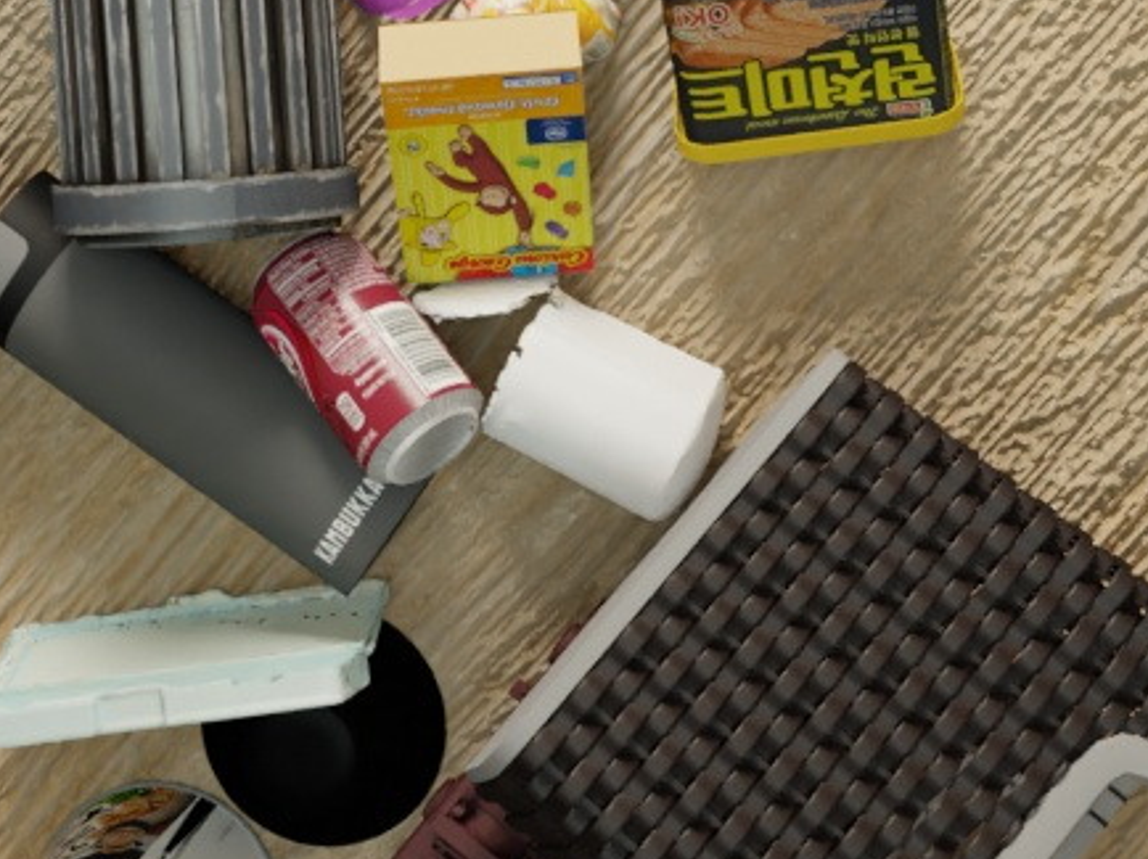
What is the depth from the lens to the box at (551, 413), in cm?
113.6
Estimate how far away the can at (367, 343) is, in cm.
110.9
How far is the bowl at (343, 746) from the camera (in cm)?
117.5
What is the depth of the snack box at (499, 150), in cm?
111.1
